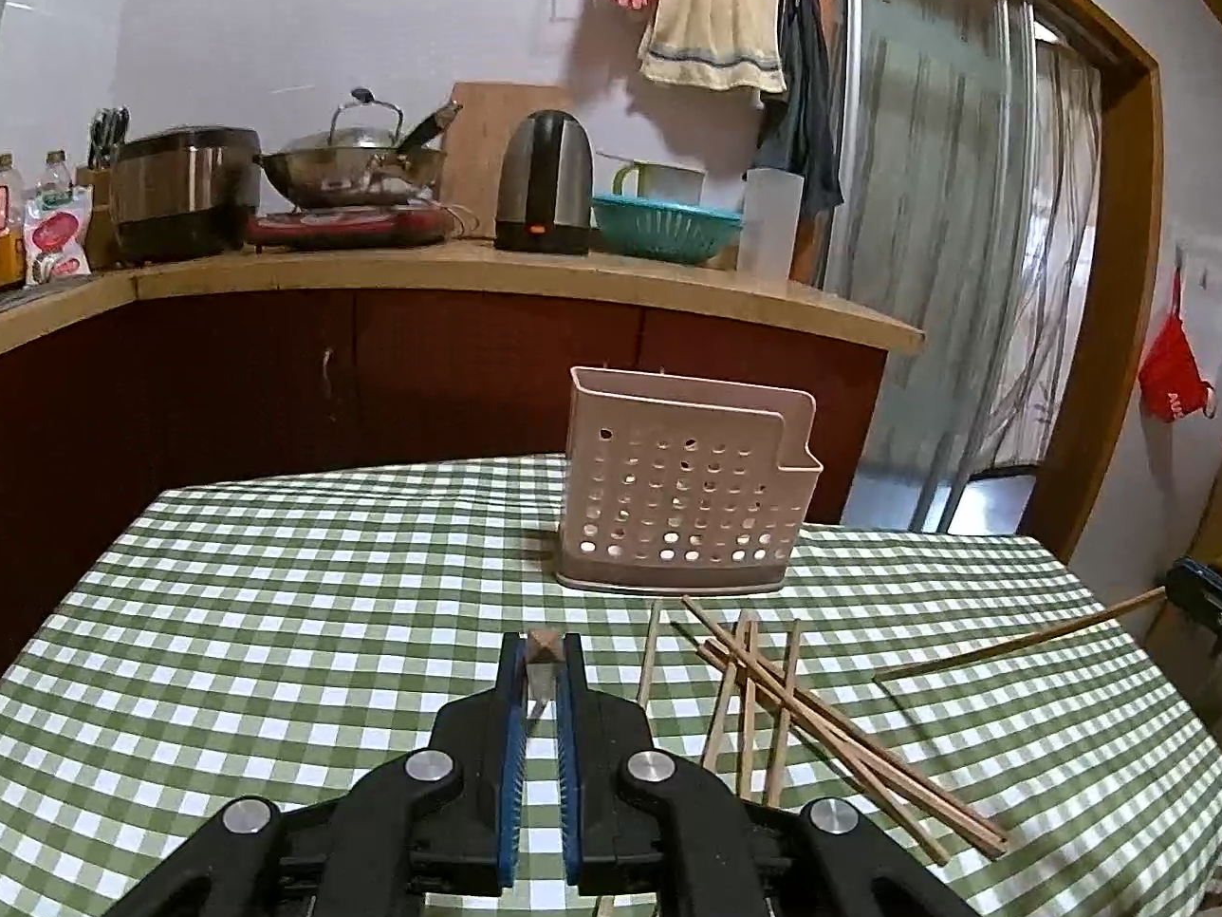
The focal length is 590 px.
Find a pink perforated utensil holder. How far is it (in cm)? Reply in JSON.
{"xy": [693, 480], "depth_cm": 37.8}
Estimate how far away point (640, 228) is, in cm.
91.2
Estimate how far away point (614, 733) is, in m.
0.086
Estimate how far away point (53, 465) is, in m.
0.545
